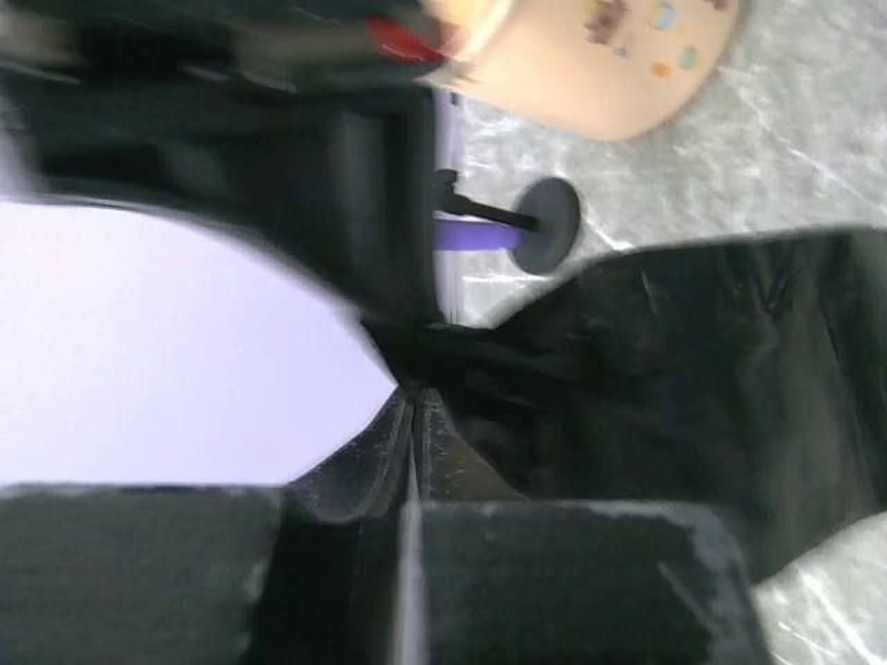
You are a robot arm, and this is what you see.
<question>After a 14 centimeters push forward along its pointing axis, is the end effector still shy of the trash bin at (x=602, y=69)? Answer yes or no.</question>
<answer>Yes</answer>
<question>How far should you strafe to line up with the trash bin?</question>
<answer>Right by 12.9 centimeters</answer>
